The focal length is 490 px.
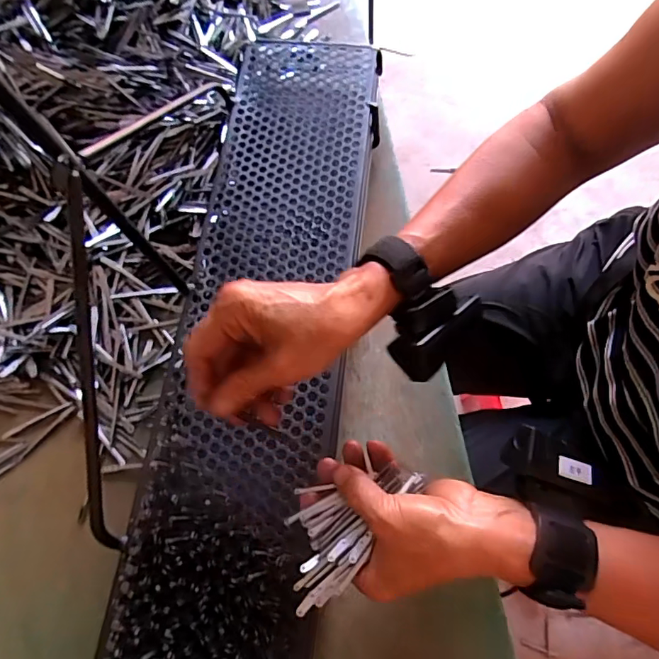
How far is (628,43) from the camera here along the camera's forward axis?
0.263m

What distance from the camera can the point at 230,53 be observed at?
22.97 inches

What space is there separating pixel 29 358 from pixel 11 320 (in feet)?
0.134

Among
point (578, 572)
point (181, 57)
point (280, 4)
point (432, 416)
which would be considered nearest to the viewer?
point (578, 572)

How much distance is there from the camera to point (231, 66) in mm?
572

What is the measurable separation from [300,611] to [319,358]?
152mm

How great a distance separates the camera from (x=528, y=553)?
25.8cm

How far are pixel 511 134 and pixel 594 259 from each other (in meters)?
0.210

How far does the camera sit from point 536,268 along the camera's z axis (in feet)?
1.632

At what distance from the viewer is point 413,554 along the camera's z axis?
27.1 cm

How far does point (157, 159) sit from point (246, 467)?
33.7 cm

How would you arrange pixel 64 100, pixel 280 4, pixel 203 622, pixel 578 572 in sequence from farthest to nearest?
1. pixel 280 4
2. pixel 64 100
3. pixel 203 622
4. pixel 578 572

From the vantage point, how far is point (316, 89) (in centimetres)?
49.8

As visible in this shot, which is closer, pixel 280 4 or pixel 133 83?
pixel 133 83

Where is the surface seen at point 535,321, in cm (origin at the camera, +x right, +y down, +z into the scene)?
(21.2, -0.8, 47.9)

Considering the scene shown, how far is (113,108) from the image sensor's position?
0.517 meters

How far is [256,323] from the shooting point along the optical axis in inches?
11.26

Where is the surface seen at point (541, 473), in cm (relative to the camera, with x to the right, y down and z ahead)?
(12.9, 8.7, 28.3)

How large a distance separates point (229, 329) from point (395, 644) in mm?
289

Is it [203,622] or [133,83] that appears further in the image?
[133,83]

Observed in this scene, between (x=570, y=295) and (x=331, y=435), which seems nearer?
(x=331, y=435)

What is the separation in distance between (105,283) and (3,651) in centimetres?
32.1

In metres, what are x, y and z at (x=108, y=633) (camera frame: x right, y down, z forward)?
(-0.146, 0.204, 0.343)
